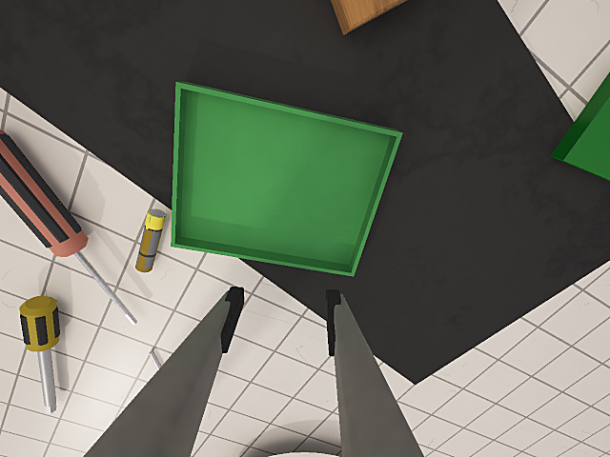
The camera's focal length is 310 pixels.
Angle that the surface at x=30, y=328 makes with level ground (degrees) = 9
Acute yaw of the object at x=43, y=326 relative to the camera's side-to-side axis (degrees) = 75
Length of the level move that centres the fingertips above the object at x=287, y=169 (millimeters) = 36
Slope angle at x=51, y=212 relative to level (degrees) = 68
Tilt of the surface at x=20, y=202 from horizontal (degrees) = 7
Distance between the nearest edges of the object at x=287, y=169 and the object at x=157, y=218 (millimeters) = 6
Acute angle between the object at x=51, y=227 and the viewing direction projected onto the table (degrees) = 17
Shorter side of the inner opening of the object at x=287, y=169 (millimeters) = 90
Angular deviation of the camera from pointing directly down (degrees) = 26
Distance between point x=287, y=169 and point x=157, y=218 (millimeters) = 84
